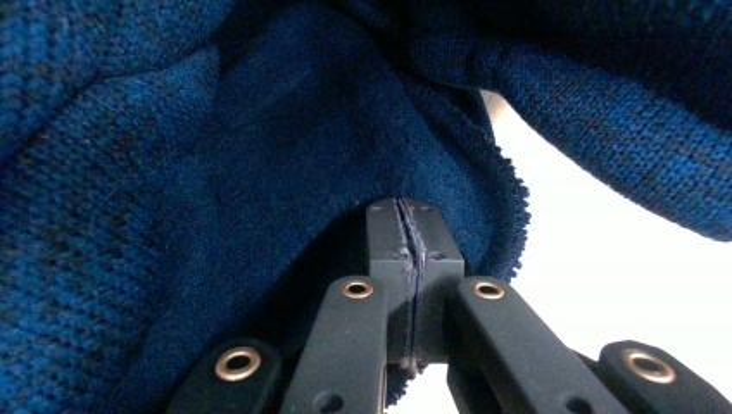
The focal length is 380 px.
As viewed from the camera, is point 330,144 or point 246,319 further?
point 330,144

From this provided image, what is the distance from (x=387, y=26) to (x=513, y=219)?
0.261 feet

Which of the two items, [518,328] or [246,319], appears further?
[246,319]

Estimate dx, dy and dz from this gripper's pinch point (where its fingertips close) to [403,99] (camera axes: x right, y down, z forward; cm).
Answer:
(0.2, -4.3, 0.8)

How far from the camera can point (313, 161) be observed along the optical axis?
10.6 centimetres

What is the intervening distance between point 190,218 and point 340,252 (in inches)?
1.50

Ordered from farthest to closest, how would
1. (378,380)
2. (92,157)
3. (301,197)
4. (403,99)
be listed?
(403,99) → (301,197) → (92,157) → (378,380)

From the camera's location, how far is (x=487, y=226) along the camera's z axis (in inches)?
4.29

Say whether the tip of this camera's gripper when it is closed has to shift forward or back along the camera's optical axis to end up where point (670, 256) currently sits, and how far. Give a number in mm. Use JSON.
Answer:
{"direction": "forward", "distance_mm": 26}

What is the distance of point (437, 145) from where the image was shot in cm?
11.4

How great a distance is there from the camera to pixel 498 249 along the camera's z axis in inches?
4.16

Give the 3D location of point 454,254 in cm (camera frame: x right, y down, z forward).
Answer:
(1.9, 1.0, 8.0)

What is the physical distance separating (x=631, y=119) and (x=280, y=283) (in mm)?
93

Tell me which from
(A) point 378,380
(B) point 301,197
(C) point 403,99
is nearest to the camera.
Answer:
(A) point 378,380

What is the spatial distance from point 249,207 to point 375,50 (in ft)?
0.26

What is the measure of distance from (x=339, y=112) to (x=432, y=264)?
6.2cm

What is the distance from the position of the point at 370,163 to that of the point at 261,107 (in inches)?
1.53

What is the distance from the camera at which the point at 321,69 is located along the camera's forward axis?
0.425 ft

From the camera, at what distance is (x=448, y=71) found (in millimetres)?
121

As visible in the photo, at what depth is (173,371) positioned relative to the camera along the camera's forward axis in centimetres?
8.0

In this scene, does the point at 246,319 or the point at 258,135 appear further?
the point at 258,135

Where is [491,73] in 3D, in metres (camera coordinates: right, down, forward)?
(0.038, -0.041, 0.113)

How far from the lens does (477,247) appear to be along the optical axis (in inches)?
4.12

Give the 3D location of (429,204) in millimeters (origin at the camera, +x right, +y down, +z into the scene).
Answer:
(17, -1, 100)

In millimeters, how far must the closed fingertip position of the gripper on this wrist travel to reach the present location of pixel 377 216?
21

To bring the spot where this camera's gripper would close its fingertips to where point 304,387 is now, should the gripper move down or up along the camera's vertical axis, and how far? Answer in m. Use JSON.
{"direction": "down", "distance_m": 0.017}

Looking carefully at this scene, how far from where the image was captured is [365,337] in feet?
0.20
